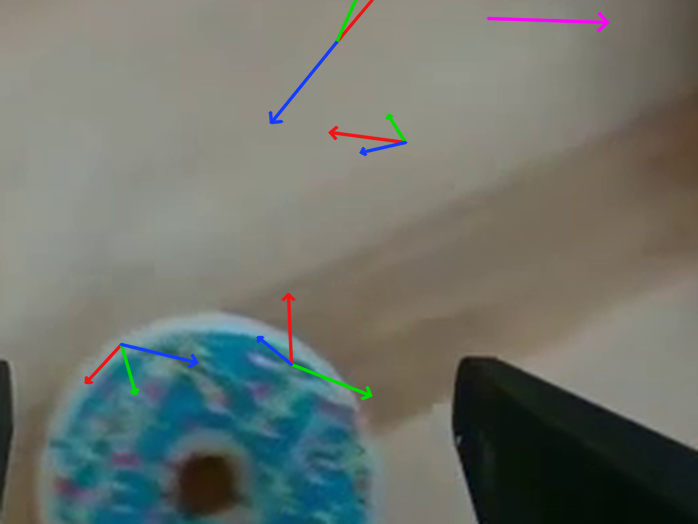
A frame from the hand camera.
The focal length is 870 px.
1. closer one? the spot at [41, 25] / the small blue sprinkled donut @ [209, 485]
The small blue sprinkled donut @ [209, 485].
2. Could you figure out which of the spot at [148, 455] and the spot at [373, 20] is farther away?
The spot at [373, 20].
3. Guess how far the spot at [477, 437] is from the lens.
11cm.
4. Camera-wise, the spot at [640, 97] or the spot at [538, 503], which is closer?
The spot at [538, 503].
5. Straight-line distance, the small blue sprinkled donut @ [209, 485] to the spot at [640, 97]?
10cm.
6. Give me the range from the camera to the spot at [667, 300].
16cm.
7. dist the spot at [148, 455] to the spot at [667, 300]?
9cm.
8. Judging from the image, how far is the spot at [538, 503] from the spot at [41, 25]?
10cm.
